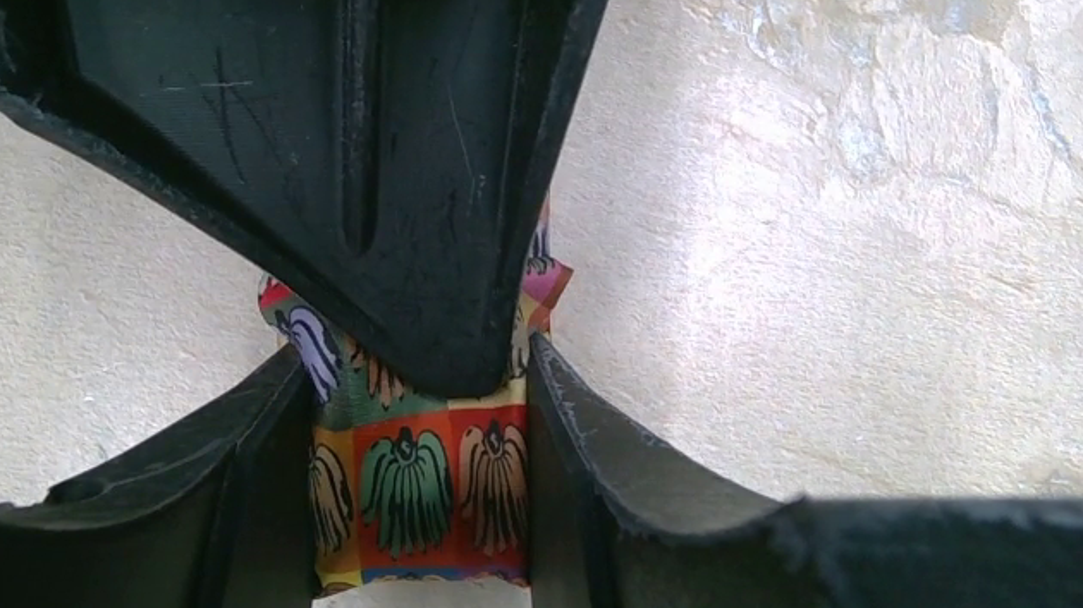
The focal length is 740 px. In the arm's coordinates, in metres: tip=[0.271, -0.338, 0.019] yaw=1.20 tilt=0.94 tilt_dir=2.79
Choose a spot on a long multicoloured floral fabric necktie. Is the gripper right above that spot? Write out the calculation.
Long multicoloured floral fabric necktie: pixel (420, 457)
Going straight down, the gripper lands at: (430, 339)
Offset right in the image ≈ 0.002 m
Offset up in the image ≈ -0.015 m
Image right, in the arm's axes = (cos(yaw), sin(yaw)) = (cos(1.20), sin(1.20)) = (0.362, 0.932)
Image up, in the arm's axes = (-sin(yaw), cos(yaw)) = (-0.932, 0.362)
Move = offset right × image right + offset up × image up = 0.002 × (0.362, 0.932) + (-0.015) × (-0.932, 0.362) = (0.015, -0.004) m
Target = tip + move = (0.271, -0.338) + (0.015, -0.004) = (0.286, -0.342) m
Distance to move = √(0.015² + (-0.004)²) = 0.016 m
Lined up (within 0.02 m)? 0.016 < 0.02, so yes
